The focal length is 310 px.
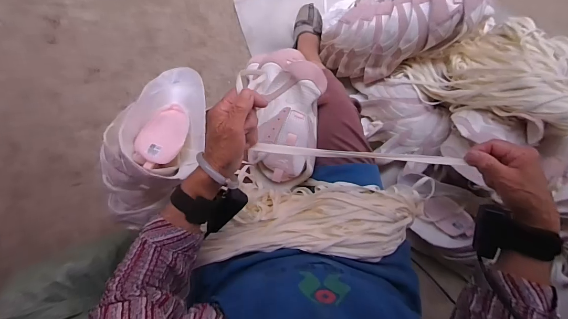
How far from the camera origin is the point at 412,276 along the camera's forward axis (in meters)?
0.537

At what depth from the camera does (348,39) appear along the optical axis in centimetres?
83.4

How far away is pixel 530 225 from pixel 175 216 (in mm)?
453

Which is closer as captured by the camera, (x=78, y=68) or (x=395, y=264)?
(x=395, y=264)

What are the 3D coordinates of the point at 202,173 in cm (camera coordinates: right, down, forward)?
(-10.1, 1.7, 38.6)

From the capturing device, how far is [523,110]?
63.3 cm

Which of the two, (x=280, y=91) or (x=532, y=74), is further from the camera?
(x=532, y=74)

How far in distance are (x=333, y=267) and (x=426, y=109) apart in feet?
1.894

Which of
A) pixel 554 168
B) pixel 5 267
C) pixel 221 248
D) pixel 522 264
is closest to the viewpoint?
pixel 522 264

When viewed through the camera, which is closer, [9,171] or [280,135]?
[280,135]

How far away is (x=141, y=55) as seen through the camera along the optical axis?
1059 mm

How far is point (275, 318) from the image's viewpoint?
13.10 inches

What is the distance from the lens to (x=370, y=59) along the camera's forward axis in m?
0.833

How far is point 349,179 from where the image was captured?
577mm

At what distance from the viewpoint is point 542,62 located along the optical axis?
2.142ft

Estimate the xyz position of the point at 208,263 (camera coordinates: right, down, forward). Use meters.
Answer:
(-0.125, 0.171, 0.514)

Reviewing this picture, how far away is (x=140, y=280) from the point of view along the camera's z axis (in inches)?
15.08

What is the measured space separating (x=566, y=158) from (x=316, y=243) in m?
0.531

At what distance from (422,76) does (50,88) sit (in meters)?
1.158

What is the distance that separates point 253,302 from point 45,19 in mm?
1255

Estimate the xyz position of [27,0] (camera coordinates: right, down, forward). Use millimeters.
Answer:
(-895, -553, 1091)

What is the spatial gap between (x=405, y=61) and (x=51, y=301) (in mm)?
1046

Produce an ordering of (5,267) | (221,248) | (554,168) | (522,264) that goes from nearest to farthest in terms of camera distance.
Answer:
(522,264) < (221,248) < (554,168) < (5,267)
